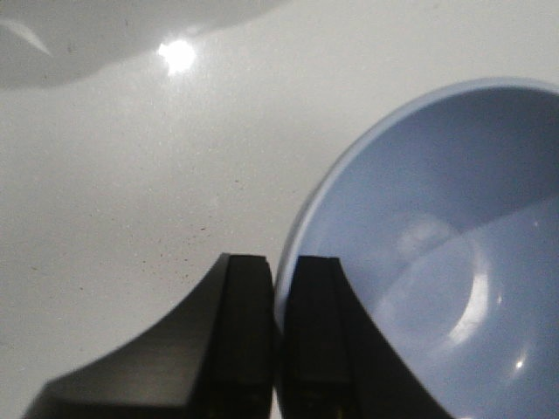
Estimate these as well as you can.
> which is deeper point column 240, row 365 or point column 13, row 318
Farther: point column 13, row 318
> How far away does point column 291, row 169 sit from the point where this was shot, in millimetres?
269 millimetres.
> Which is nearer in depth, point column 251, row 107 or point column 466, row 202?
Closer: point column 466, row 202
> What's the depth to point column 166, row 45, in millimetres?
I'd estimate 280 millimetres.
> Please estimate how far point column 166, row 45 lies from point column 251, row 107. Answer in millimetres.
Just about 70 millimetres.
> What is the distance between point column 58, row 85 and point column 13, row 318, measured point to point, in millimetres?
Looks like 148 millimetres.
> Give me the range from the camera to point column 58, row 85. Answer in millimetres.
That's 280 millimetres.
